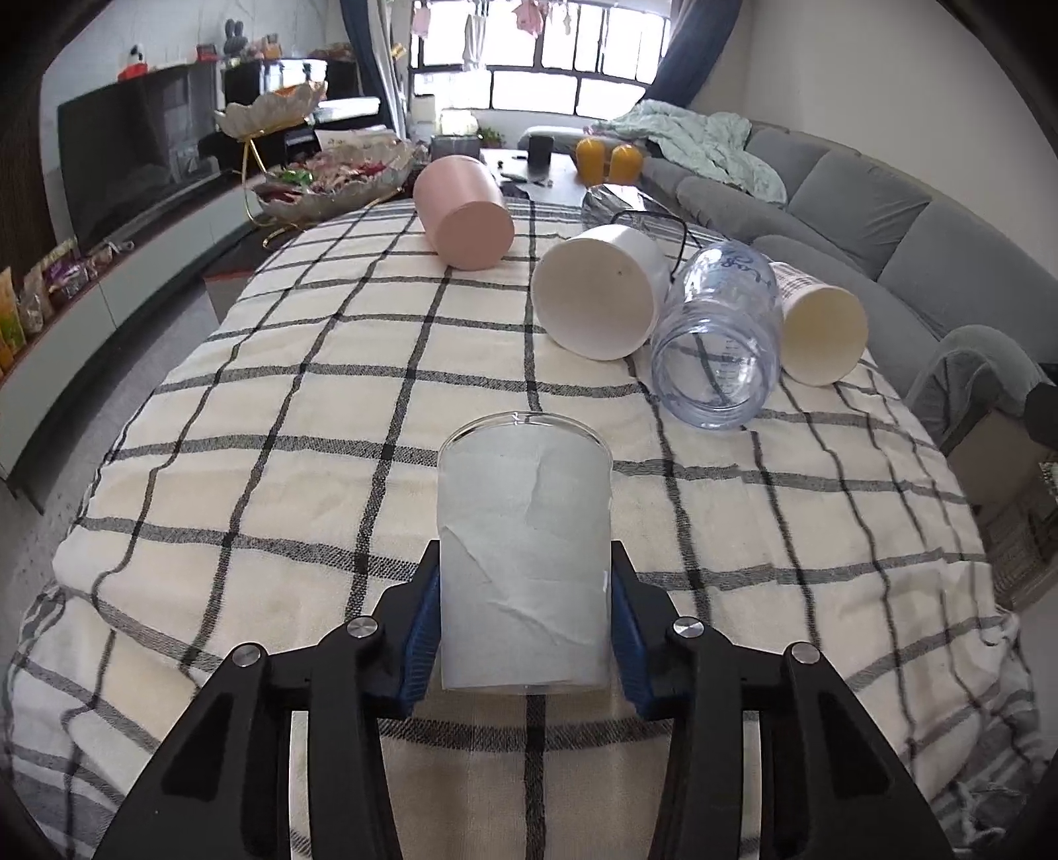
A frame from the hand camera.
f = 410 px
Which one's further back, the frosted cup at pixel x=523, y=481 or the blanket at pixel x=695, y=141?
The blanket
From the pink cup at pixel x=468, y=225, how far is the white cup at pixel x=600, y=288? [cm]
12.1 cm
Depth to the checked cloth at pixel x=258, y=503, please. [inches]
5.4 in
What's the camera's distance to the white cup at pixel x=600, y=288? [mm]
187 mm
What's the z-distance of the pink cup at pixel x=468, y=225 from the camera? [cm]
24.6 cm
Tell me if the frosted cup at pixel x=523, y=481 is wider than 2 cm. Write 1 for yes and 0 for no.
1
